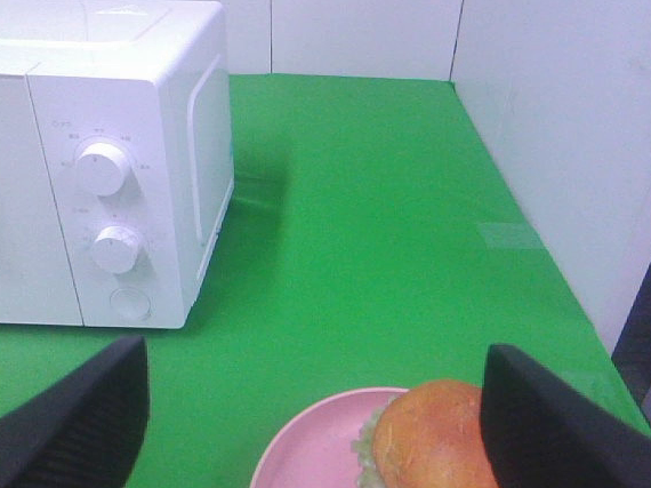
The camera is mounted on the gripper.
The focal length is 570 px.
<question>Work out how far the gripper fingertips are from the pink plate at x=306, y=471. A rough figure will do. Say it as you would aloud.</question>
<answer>thirty-two centimetres</answer>
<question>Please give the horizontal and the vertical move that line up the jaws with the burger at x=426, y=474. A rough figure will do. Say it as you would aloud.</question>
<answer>right: six centimetres, down: sixteen centimetres</answer>
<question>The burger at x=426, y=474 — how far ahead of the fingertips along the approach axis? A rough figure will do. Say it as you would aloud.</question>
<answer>fourteen centimetres</answer>
